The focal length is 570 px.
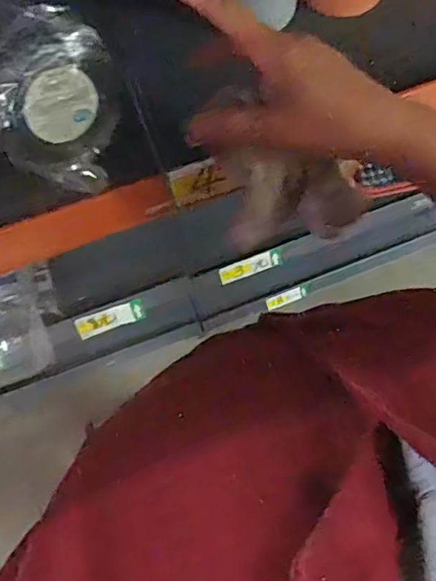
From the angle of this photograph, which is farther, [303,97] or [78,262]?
[78,262]

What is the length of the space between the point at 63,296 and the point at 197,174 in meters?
0.44

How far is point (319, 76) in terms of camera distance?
12.61 inches

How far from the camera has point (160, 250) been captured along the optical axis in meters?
0.89

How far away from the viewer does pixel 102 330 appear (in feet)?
2.71

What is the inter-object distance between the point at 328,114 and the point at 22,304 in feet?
1.81

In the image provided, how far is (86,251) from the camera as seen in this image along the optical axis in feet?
2.75

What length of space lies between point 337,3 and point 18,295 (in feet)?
1.74

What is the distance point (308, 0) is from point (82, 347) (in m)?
0.55

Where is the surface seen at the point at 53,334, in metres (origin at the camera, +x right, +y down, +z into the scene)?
(-0.224, 0.057, 0.799)

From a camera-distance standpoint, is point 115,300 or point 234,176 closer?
point 234,176

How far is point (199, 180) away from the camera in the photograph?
0.45m

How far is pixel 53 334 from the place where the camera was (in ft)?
2.63

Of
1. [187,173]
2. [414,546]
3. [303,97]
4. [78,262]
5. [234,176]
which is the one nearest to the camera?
[414,546]

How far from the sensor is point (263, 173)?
36.2 centimetres

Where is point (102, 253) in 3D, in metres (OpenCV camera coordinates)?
(-0.170, -0.057, 0.852)

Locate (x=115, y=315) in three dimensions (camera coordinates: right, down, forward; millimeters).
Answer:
(-145, 32, 830)

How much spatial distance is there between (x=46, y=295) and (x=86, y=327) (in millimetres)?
72

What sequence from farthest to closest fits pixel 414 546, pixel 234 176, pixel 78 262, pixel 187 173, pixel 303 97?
pixel 78 262
pixel 187 173
pixel 234 176
pixel 303 97
pixel 414 546

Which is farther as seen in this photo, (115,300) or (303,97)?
(115,300)

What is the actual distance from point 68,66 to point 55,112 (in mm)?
29

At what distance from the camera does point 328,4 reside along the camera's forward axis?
48.1 cm

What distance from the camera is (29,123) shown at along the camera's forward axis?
1.048 ft
